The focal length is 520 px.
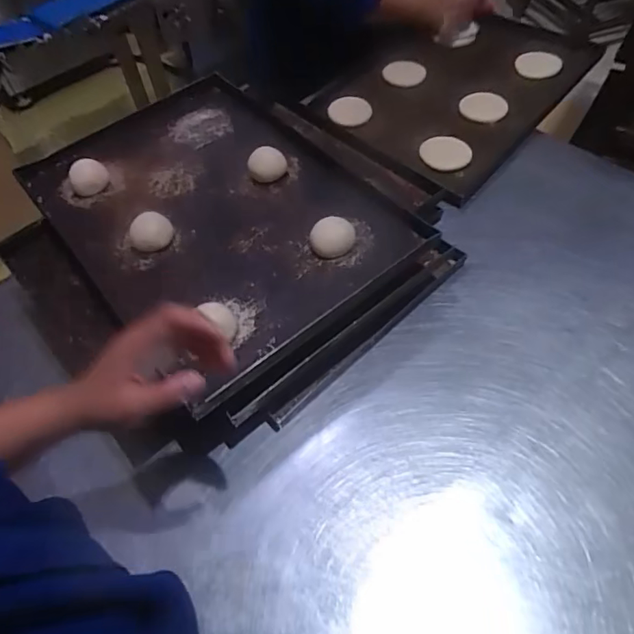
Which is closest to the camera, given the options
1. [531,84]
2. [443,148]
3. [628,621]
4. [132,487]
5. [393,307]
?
[628,621]

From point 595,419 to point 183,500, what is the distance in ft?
1.68

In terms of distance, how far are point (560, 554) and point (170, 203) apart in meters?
0.68

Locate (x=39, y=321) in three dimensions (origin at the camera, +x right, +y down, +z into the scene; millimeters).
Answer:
(-419, 7, 777)

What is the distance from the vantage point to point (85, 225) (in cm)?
76.4

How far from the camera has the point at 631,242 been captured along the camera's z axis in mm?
824

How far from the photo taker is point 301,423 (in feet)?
2.18

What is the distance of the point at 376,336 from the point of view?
71.8 centimetres

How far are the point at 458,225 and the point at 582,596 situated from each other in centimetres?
53.5

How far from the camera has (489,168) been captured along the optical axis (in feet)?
3.08

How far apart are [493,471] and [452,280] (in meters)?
0.29

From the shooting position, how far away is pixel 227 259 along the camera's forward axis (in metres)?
0.69

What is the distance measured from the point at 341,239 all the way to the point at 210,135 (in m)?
0.35

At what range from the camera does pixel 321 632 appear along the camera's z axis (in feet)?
1.72

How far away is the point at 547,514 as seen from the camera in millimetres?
581

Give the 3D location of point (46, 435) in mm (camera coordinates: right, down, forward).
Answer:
(-217, 95, 414)

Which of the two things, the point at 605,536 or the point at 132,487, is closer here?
the point at 605,536

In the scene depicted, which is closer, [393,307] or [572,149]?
[393,307]

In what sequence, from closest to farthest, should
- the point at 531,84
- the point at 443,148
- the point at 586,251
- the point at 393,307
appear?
the point at 393,307, the point at 586,251, the point at 443,148, the point at 531,84

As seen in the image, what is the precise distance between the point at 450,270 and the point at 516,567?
1.345 feet

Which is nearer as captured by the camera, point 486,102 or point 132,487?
point 132,487

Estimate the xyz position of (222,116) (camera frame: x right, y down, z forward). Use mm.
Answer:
(-163, -343, 879)

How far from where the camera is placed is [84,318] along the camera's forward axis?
2.404 feet
